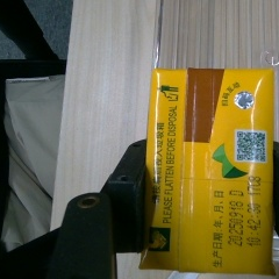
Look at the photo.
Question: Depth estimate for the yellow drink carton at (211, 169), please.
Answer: About 2.5 inches.

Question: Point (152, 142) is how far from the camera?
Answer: It's about 2.8 inches away.

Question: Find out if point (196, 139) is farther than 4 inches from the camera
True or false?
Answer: False

